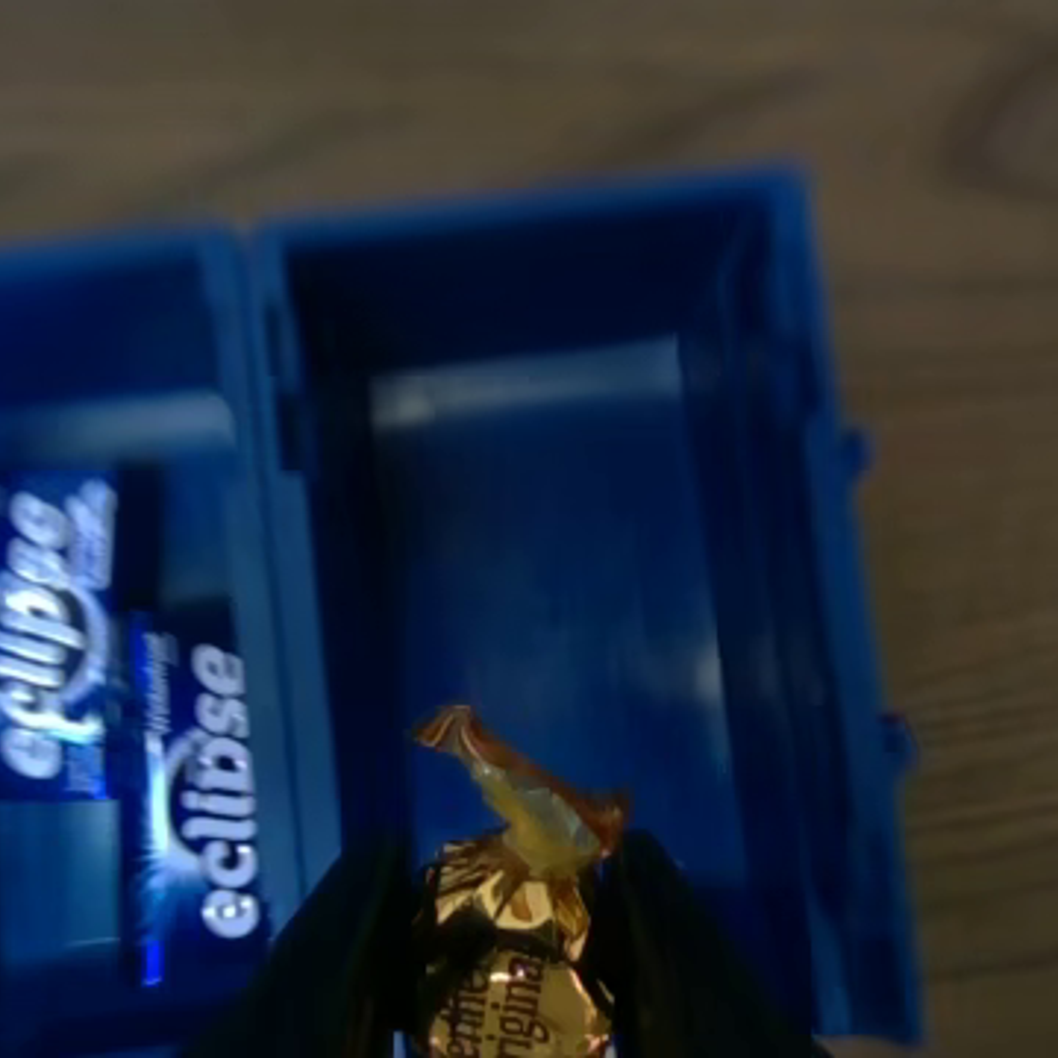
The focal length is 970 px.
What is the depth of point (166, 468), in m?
0.24
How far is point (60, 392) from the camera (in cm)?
22.8
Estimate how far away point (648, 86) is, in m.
0.26
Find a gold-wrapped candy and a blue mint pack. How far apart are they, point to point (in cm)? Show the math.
Gold-wrapped candy: at (524, 1003), depth ≈ 7.9 cm
Blue mint pack: at (42, 512), depth ≈ 21.3 cm
Difference in the image plane ≈ 11.6 cm
Depth difference = 21.3 - 7.9 = 13.4 cm
Straight-line distance = sqrt(difference in the image plane^2 + depth difference^2) = sqrt(11.6^2 + 13.4^2) = 17.7 cm
